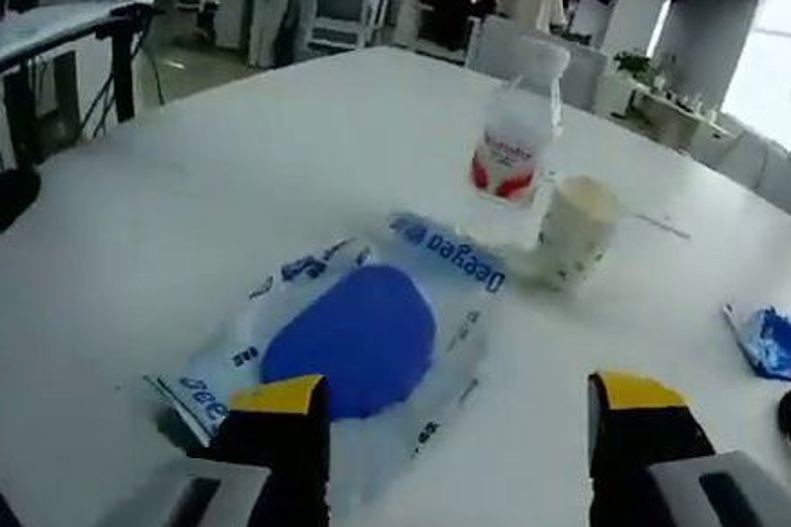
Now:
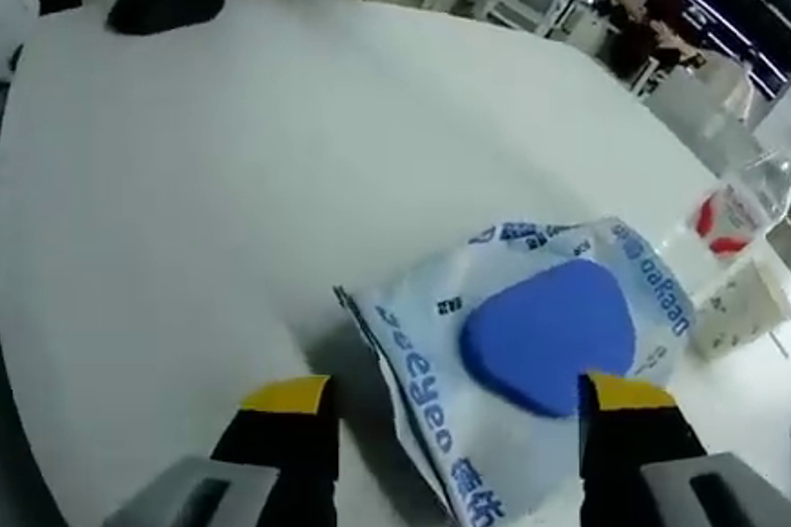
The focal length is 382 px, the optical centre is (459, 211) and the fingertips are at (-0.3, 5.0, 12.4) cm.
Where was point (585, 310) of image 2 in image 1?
[375, 310]
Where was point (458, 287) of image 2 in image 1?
[249, 338]
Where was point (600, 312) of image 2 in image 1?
[391, 306]
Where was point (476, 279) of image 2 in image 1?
[264, 325]
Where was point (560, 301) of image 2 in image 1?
[348, 312]
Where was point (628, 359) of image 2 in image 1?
[430, 338]
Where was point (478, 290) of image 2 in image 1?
[268, 333]
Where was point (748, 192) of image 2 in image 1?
[512, 126]
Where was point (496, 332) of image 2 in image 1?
[292, 360]
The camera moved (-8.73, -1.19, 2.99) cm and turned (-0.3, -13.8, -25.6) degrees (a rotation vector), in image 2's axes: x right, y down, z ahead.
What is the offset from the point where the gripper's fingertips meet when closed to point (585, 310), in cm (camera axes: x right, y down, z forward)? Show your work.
Match in image 1: (375, 310)
Lens distortion: too large to triangulate
Estimated depth: about 18.8 cm
Right of the camera: about 6.6 cm
Down from the camera: about 5.2 cm
From the fingertips = (right, down, depth) - fingertips = (6.6, 5.2, 18.8) - (-0.3, 5.0, 12.4) = (6.9, 0.2, 6.4) cm
Would closing now pinch that exact spot? no
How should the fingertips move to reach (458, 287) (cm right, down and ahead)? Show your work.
Match in image 1: (249, 338)
Lens distortion: too large to triangulate
Estimated depth: about 17.0 cm
Right of the camera = (x - centre x) * depth / focal length = (458 - 459) * 17.0 / 382 = 0.0 cm
Down from the camera = (y - centre y) * depth / focal length = (287 - 211) * 17.0 / 382 = 3.4 cm
From the fingertips = (right, down, depth) - fingertips = (0.0, 3.4, 17.0) - (-0.3, 5.0, 12.4) = (0.3, -1.6, 4.6) cm
Would closing now pinch that exact spot? no
